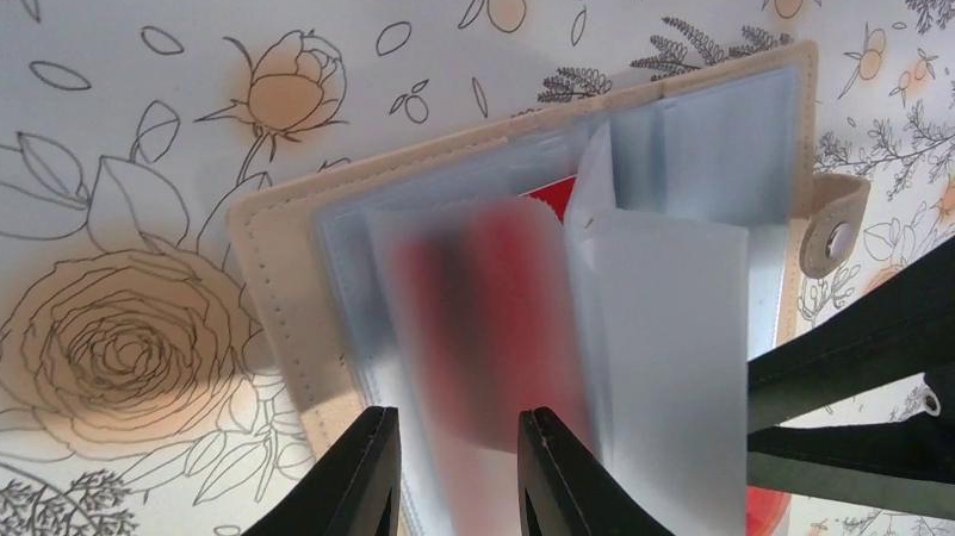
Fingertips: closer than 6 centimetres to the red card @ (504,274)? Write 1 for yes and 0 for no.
1
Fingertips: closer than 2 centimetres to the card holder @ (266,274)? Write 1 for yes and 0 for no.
0
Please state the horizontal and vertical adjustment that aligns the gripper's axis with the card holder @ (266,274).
left: 3.8 centimetres and up: 2.5 centimetres
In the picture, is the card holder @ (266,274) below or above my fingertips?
above
